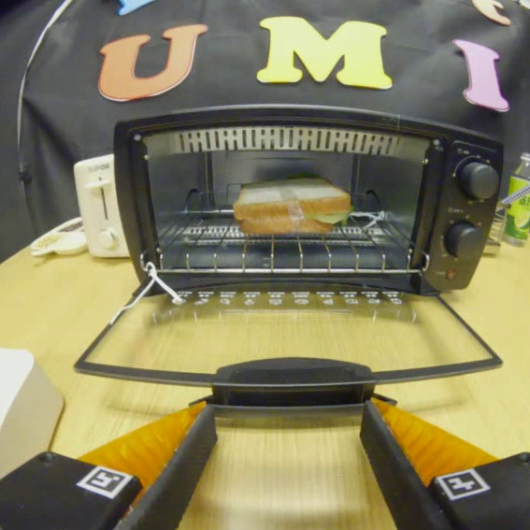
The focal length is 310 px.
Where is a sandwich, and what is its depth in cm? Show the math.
Location: (291, 205)
Opposite edges: (234, 208), (350, 204)
Apparent size = sqrt((350 - 234)^2 + (208 - 204)^2) = 116 px
True size ≈ 10.1 cm
Depth = focal length * true size / apparent size = 310 * 10.1 / 116 = 27.0 cm
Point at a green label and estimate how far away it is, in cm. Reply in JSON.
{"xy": [524, 207], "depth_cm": 42.8}
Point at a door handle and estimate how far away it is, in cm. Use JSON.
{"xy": [293, 381], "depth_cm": 14.7}
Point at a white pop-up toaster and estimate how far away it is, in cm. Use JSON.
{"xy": [100, 205], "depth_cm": 31.3}
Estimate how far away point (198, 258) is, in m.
0.282
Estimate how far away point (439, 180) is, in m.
0.218
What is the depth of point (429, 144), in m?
0.205
